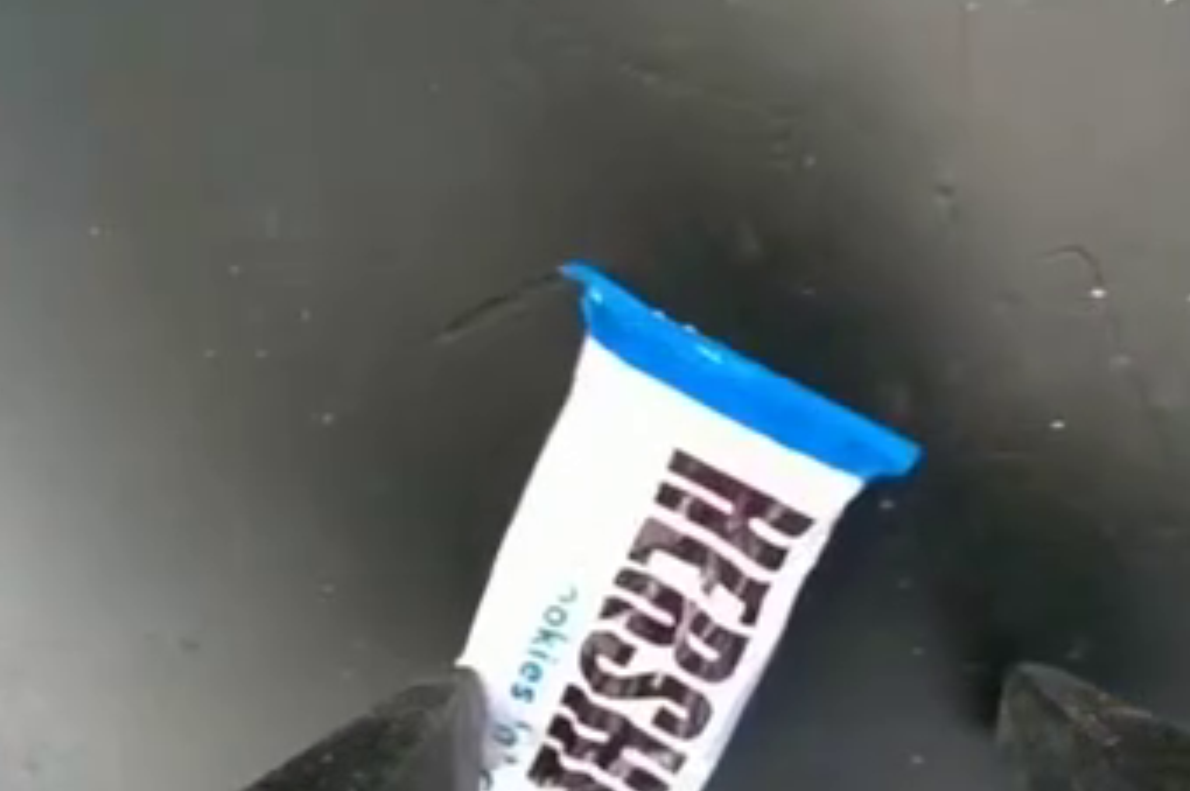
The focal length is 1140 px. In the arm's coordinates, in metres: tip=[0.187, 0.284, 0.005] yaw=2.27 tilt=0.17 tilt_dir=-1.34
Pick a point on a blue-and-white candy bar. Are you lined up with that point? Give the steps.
Blue-and-white candy bar: at (649, 743)
Where the gripper would land: (754, 718)
Gap right in the image: about -0.009 m
Gap up in the image: about 0.001 m
Image right, in the arm's axes = (cos(yaw), sin(yaw)) = (cos(2.27), sin(2.27)) = (-0.644, 0.765)
Image up, in the arm's axes = (-sin(yaw), cos(yaw)) = (-0.765, -0.644)
Move = gap right * image right + gap up * image up = -0.009 * (-0.644, 0.765) + 0.001 * (-0.765, -0.644) = (0.005, -0.008) m
Goal = tip + move = (0.187, 0.284) + (0.005, -0.008) = (0.192, 0.276) m
Length of the move = sqrt(0.005^2 + (-0.008)^2) = 0.009 m
Lined up (within 0.02 m)? 0.009 < 0.02, so yes
